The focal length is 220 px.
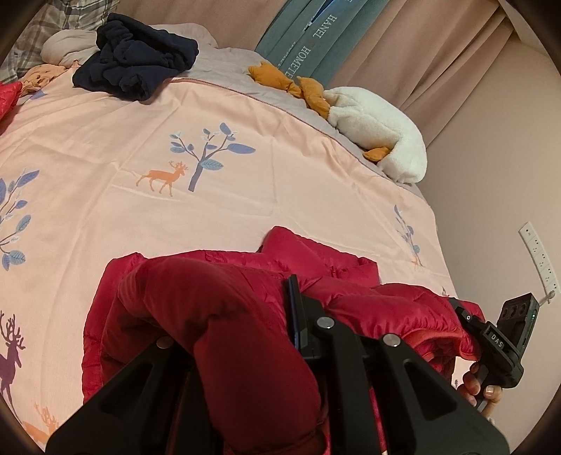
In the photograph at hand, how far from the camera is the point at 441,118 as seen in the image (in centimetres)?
102.1

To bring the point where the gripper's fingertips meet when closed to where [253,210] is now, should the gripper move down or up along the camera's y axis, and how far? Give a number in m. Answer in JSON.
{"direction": "up", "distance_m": 0.060}

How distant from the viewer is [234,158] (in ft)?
1.216

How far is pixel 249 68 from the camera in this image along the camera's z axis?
2.014 ft

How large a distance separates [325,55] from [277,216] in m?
1.078

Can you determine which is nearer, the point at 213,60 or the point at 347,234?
the point at 347,234

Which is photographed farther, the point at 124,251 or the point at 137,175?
the point at 137,175

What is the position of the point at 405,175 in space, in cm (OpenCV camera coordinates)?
(45.7, -18.7, 65.7)

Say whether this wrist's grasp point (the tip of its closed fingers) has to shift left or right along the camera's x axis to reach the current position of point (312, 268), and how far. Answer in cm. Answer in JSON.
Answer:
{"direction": "right", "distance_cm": 4.3}

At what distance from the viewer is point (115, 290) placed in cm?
11.6

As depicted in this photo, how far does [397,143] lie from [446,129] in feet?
3.348

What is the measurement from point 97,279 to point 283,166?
387 mm

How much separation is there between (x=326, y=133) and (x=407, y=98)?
98.4 cm

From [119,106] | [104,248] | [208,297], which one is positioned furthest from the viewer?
[119,106]

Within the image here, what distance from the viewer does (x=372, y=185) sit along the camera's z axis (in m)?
0.597

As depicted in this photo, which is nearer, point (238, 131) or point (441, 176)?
point (238, 131)

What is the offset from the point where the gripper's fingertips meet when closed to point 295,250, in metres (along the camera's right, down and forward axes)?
(0.022, -0.007, 0.130)

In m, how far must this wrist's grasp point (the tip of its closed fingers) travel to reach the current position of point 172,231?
0.156

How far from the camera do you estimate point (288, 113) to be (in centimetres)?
46.9

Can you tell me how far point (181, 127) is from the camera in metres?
0.355

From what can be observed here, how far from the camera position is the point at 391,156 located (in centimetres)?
60.0

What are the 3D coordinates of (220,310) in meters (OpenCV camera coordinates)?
(-0.018, 0.027, 0.064)

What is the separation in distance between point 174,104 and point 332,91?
51.6cm

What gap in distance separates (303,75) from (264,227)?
108.8 centimetres

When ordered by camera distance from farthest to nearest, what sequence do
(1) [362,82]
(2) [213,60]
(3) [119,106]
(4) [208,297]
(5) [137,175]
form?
(1) [362,82] → (2) [213,60] → (3) [119,106] → (5) [137,175] → (4) [208,297]

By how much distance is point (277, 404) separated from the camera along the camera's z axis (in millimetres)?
40

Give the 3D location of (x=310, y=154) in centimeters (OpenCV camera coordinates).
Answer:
(8.3, -18.3, 51.7)
